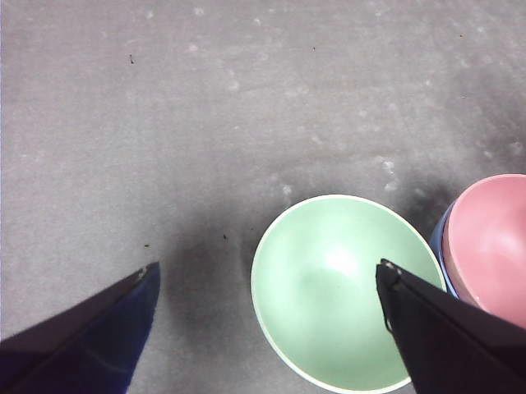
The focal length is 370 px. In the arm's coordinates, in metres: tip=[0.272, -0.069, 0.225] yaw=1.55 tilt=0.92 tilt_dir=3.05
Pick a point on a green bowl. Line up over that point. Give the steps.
Green bowl: at (320, 316)
Going straight down, the gripper lands at: (247, 364)
Gap right in the image ≈ 0.063 m
Gap up in the image ≈ 0.037 m
Image right, in the arm's axes = (cos(yaw), sin(yaw)) = (cos(1.55), sin(1.55)) = (0.021, 1.000)
Image up, in the arm's axes = (-sin(yaw), cos(yaw)) = (-1.000, 0.021)
Move = gap right · image right + gap up · image up = 0.063 · (0.021, 1.000) + 0.037 · (-1.000, 0.021) = (-0.036, 0.064) m
Target = tip + move = (0.272, -0.069) + (-0.036, 0.064) = (0.236, -0.005) m
Distance to move = √((-0.036)² + 0.064²) = 0.073 m
Lined up before the move (within 0.02 m)? 0.073 ≥ 0.02, so no
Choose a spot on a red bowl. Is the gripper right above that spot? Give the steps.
Red bowl: at (485, 231)
Going straight down, the gripper lands at: (247, 364)
Gap right in the image ≈ 0.227 m
Gap up in the image ≈ 0.115 m
Image right, in the arm's axes = (cos(yaw), sin(yaw)) = (cos(1.55), sin(1.55)) = (0.021, 1.000)
Image up, in the arm's axes = (-sin(yaw), cos(yaw)) = (-1.000, 0.021)
Move = gap right · image right + gap up · image up = 0.227 · (0.021, 1.000) + 0.115 · (-1.000, 0.021) = (-0.110, 0.229) m
Target = tip + move = (0.272, -0.069) + (-0.110, 0.229) = (0.162, 0.160) m
Distance to move = √((-0.110)² + 0.229²) = 0.254 m
Lined up (within 0.02 m)? 0.254 ≥ 0.02, so no
